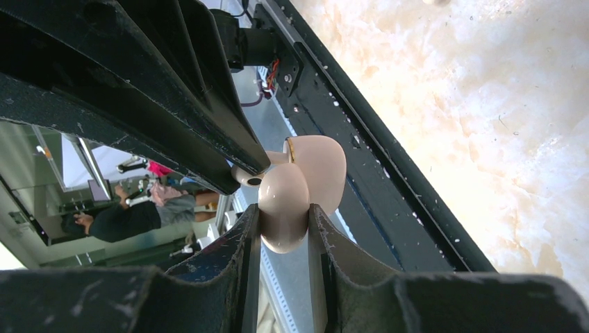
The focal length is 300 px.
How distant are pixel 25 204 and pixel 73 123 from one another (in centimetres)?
528.5

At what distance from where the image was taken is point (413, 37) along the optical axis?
300mm

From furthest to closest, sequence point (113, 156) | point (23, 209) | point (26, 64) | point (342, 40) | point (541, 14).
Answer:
1. point (23, 209)
2. point (113, 156)
3. point (342, 40)
4. point (541, 14)
5. point (26, 64)

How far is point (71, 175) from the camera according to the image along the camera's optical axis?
3321 millimetres

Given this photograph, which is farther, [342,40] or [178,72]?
[342,40]

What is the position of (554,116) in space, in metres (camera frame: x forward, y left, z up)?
(0.212, -0.186, 0.037)

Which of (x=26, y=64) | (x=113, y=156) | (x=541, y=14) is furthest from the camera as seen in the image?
(x=113, y=156)

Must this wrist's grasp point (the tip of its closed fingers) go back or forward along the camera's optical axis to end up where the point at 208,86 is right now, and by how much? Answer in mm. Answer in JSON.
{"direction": "back", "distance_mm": 20}

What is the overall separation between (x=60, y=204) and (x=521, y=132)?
5261 millimetres

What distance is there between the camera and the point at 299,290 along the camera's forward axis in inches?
24.47

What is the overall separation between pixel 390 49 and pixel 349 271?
1.027 ft

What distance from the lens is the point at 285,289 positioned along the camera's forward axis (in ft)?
2.27

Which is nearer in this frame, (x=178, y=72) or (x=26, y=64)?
(x=26, y=64)

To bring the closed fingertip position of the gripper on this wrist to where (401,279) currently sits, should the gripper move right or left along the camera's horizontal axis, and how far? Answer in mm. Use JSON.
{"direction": "right", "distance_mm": 17}

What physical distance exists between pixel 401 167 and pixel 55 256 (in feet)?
18.19

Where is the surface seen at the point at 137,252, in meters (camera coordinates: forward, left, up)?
(4.738, 2.493, -1.341)

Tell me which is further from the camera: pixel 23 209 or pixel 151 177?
pixel 23 209

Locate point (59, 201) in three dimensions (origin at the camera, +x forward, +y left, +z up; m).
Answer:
(4.151, 3.292, -0.461)

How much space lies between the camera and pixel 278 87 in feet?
1.82

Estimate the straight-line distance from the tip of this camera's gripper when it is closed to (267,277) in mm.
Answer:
689

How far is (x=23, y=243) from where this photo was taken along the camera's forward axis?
413.4 cm

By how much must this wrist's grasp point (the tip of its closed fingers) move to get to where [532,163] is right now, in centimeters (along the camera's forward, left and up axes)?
(7.9, -18.7, 2.4)

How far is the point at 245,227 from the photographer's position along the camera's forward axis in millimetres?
108

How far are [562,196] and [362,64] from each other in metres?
0.24

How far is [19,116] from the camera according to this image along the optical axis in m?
0.09

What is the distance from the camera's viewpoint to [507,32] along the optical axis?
8.99 inches

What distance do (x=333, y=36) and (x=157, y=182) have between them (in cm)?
326.6
